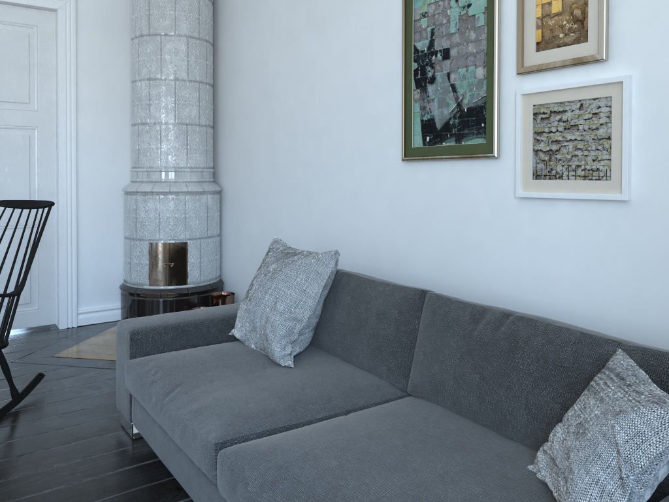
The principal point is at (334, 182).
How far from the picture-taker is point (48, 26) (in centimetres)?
425

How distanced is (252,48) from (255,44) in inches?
1.7

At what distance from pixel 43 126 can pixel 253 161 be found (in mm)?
1619

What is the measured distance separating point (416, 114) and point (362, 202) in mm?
593

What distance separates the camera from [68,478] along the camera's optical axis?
2176 millimetres

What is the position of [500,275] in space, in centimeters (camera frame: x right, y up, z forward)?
(66, -37, 228)

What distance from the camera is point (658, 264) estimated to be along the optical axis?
1.79m

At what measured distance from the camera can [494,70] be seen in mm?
2269

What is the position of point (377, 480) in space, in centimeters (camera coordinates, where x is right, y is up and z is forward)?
(11, -74, 142)

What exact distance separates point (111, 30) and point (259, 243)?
207 cm

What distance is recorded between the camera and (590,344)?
1582 mm

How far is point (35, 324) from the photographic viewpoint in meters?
4.23

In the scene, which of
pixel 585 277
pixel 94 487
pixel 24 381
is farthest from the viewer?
pixel 24 381

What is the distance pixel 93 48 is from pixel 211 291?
2.05 metres

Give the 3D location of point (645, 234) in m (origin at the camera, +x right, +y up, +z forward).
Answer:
(0.98, -0.17, 1.82)

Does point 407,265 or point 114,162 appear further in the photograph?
point 114,162

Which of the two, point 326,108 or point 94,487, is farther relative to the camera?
point 326,108

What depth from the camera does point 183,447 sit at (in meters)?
1.84

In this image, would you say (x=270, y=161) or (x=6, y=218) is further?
(x=6, y=218)

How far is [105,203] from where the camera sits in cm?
445

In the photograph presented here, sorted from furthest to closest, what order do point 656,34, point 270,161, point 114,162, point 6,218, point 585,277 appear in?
point 114,162 > point 6,218 > point 270,161 > point 585,277 > point 656,34

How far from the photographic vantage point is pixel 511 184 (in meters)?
2.24

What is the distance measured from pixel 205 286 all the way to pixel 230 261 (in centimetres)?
26
